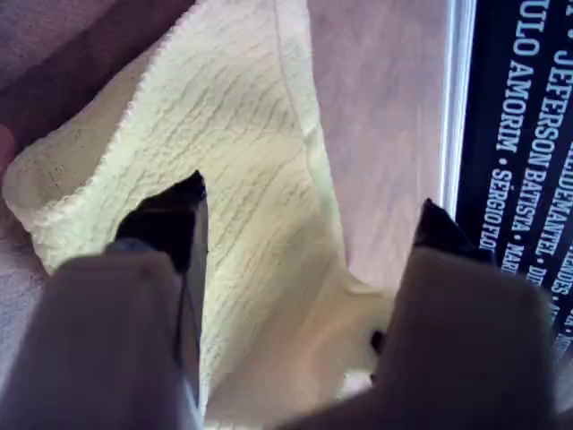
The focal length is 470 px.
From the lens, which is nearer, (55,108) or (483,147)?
(55,108)

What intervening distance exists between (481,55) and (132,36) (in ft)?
1.814

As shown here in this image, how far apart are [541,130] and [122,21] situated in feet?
2.081

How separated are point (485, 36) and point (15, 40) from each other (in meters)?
0.573

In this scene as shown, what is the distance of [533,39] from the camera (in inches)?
20.81

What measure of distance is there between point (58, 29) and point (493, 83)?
0.603m

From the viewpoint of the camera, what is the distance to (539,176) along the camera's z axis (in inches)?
26.58

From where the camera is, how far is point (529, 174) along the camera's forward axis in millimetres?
683

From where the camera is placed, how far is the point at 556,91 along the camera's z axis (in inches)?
22.22

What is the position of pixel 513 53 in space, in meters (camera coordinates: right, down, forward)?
(0.289, -0.199, 0.552)

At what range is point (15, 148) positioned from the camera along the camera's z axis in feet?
0.360

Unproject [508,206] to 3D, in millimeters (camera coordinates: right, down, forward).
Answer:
(386, -25, 752)

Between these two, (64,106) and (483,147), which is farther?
(483,147)

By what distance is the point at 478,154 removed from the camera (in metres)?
0.697

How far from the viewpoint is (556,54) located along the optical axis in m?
0.529

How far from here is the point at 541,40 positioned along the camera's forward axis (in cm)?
52.5

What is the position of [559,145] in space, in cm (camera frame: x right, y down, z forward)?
(38.6, -10.2, 62.1)

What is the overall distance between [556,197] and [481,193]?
10.6 cm

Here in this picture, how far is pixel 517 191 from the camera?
71.7 centimetres

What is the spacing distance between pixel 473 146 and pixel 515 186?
9.7cm
